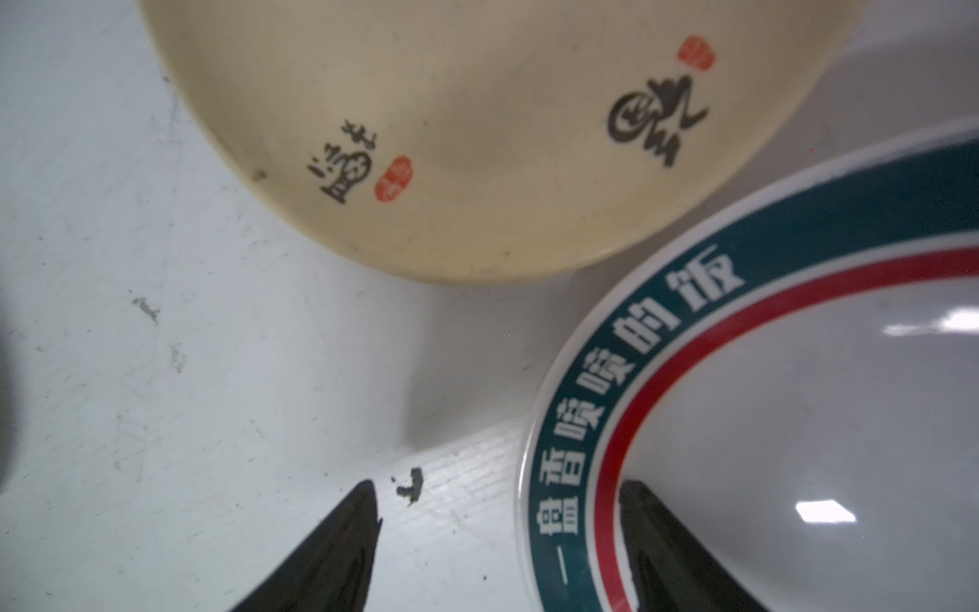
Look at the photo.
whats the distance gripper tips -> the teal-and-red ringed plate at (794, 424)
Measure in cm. 8.1 cm
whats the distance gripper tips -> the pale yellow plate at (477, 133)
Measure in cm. 9.0 cm
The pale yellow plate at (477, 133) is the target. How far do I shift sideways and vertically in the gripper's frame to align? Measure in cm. 0.3 cm to the left and 8.4 cm up
